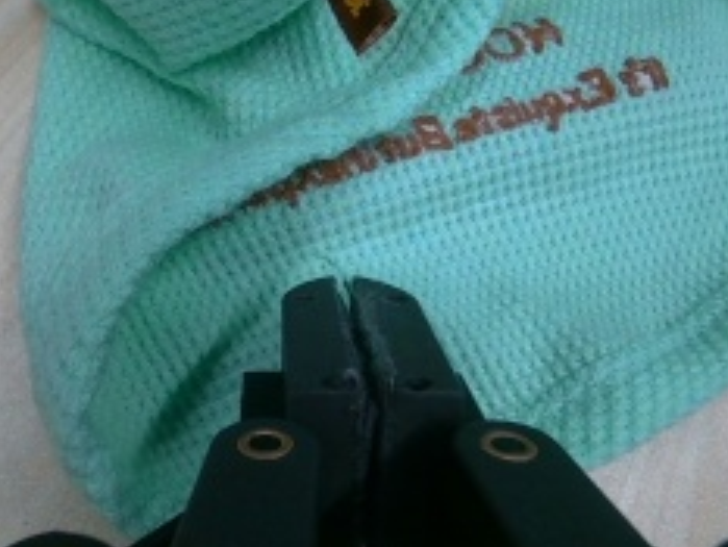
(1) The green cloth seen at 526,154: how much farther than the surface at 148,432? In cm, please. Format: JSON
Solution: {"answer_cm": 3.7}
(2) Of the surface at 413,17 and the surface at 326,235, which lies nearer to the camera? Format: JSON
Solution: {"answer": "surface at 326,235"}
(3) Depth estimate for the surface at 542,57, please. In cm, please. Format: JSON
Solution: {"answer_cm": 13.2}
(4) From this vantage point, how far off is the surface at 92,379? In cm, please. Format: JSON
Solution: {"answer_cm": 9.5}
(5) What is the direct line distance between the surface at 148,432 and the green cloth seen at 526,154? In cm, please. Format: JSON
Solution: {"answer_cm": 8.1}
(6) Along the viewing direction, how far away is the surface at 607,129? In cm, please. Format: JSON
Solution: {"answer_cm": 13.0}
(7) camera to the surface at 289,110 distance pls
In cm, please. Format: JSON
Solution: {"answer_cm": 11.1}
